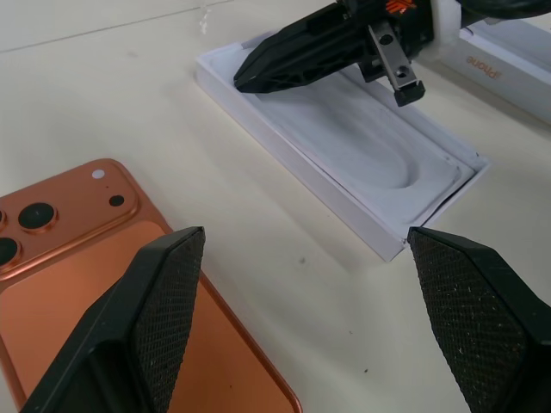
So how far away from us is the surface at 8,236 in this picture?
Roughly 5.6 inches from the viewpoint.
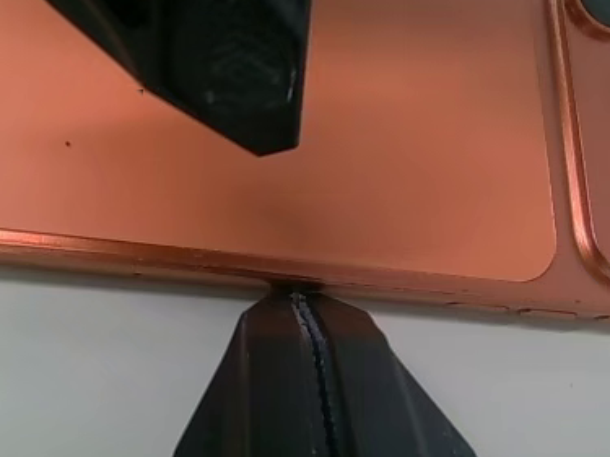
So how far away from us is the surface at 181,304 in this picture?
Roughly 3.8 inches from the viewpoint.
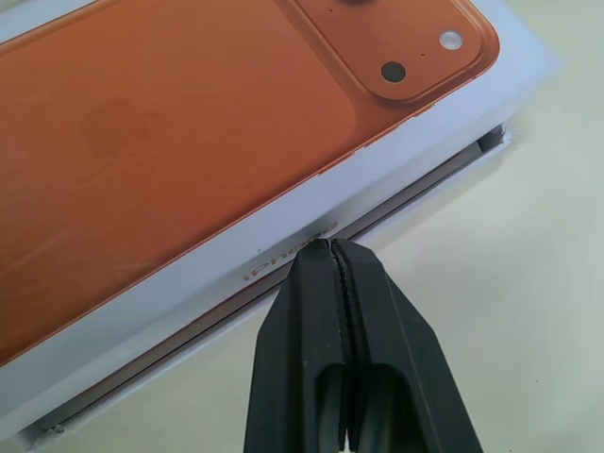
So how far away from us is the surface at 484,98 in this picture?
Roughly 3.8 inches from the viewpoint.
